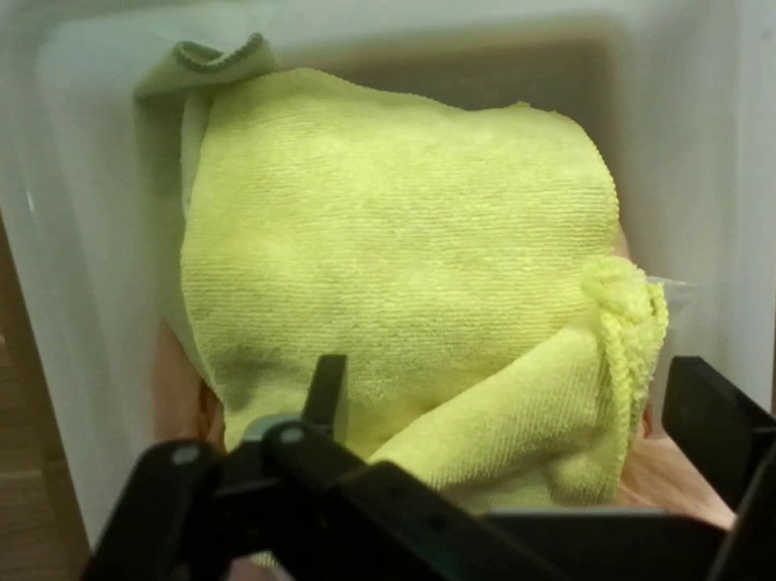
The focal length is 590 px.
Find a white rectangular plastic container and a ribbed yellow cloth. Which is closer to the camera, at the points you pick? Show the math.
White rectangular plastic container: pixel (747, 162), depth ≈ 19.2 cm
Ribbed yellow cloth: pixel (402, 218), depth ≈ 21.6 cm
Compare the depths: 19.2 < 21.6
Answer: white rectangular plastic container
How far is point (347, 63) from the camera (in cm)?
28.2
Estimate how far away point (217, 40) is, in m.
0.266
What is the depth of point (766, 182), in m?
0.192
